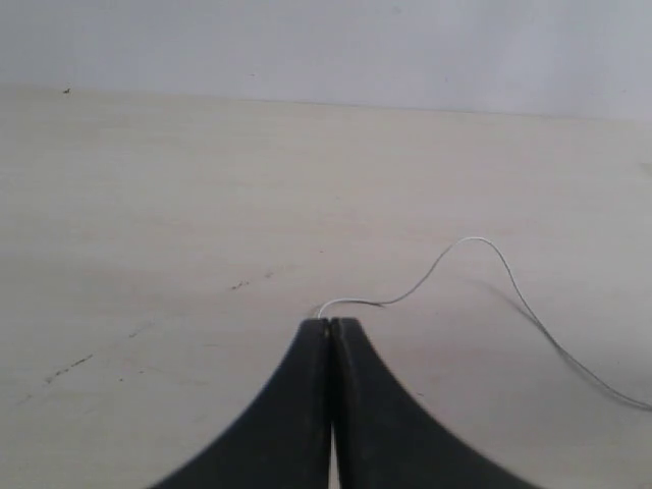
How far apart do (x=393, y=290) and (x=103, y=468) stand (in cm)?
22.1

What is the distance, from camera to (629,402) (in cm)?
31.5

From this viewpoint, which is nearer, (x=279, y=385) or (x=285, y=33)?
(x=279, y=385)

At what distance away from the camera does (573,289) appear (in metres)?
0.401

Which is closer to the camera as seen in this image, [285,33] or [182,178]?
[182,178]

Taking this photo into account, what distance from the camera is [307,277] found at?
1.278 ft

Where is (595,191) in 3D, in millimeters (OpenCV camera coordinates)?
(288, -33, 537)

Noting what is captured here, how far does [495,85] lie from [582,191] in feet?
0.683

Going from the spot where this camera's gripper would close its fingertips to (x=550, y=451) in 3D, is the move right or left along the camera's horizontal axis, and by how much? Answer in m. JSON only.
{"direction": "right", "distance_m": 0.126}

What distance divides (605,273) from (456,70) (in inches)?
13.42

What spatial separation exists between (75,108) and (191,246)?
305 millimetres

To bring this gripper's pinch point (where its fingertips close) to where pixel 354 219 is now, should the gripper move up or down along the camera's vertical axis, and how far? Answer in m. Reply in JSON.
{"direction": "up", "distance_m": 0.034}

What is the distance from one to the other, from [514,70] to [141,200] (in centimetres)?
49.7

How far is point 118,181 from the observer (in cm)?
47.9

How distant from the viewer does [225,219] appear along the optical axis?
443 millimetres

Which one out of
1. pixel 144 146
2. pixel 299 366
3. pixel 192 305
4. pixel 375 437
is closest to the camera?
pixel 375 437

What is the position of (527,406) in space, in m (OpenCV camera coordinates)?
(0.124, 0.113, 0.309)

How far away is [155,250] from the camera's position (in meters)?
0.403

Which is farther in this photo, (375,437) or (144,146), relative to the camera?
(144,146)

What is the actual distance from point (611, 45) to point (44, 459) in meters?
0.732

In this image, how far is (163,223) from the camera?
0.432 m

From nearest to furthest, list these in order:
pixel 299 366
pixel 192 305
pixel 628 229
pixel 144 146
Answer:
1. pixel 299 366
2. pixel 192 305
3. pixel 628 229
4. pixel 144 146

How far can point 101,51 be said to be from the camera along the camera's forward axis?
0.618 meters

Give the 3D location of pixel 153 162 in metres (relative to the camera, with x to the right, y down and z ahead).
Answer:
(-0.174, -0.061, 0.514)

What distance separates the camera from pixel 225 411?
0.292 meters

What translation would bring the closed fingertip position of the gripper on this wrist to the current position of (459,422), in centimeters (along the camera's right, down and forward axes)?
(7.8, 8.6, 17.7)

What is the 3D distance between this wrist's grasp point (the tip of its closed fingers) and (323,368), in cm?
2.8
